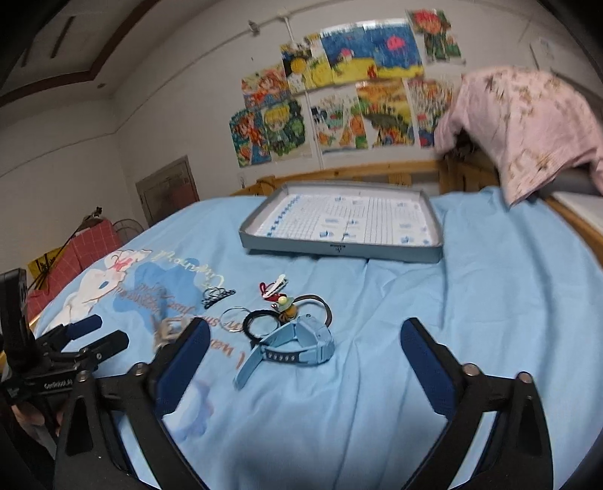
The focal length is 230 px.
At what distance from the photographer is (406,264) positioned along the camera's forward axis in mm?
318

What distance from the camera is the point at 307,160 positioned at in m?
1.221

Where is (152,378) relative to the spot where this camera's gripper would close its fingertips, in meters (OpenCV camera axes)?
(-0.051, 0.005, -0.072)

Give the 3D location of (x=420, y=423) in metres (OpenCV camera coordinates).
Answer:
(0.086, 0.123, 0.120)

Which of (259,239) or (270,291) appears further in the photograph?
(259,239)

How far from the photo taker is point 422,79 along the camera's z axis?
0.789 m

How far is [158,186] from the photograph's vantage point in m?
1.736

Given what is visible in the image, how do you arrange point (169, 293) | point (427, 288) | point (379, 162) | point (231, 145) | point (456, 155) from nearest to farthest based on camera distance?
point (427, 288) → point (169, 293) → point (456, 155) → point (379, 162) → point (231, 145)

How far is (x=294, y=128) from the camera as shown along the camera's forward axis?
115.4 centimetres

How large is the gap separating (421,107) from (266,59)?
2.979 feet

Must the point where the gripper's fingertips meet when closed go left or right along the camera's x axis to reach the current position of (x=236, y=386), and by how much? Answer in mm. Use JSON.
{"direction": "left", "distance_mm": 60}

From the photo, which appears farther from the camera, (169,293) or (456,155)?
(456,155)

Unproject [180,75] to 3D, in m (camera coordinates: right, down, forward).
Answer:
(-0.920, -1.349, 1.166)

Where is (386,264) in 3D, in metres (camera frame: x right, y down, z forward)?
(0.123, 0.014, 0.328)

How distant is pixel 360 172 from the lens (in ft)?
3.630

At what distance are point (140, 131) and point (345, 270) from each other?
228.5 cm

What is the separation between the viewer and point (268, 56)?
969 millimetres

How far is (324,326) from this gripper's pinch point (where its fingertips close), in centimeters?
10.3

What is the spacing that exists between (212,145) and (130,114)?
4.131ft

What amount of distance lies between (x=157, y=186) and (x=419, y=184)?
2.056 meters

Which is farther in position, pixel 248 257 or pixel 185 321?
pixel 248 257

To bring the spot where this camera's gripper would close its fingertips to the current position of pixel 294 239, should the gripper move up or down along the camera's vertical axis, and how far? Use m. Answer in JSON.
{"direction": "up", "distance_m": 0.060}

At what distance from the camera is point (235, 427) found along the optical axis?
142 millimetres

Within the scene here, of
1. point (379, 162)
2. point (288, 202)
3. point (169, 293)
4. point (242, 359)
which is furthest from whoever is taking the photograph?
point (379, 162)

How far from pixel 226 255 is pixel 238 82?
128.6 centimetres

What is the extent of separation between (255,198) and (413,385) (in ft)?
1.749

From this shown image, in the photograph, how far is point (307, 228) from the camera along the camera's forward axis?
435mm
